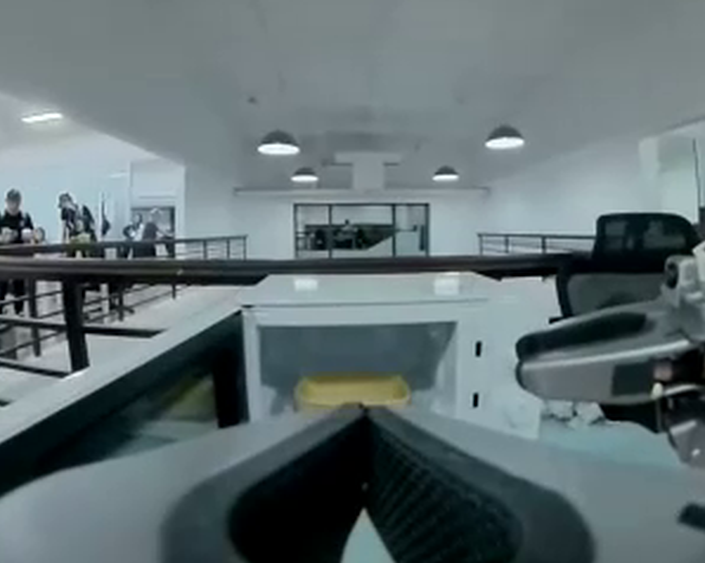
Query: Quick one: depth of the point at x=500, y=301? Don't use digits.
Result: Forty-seven centimetres.
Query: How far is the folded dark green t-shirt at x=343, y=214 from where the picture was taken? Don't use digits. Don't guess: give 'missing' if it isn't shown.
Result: missing
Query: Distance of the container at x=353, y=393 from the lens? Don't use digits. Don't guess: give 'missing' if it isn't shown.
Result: Fifty-nine centimetres.
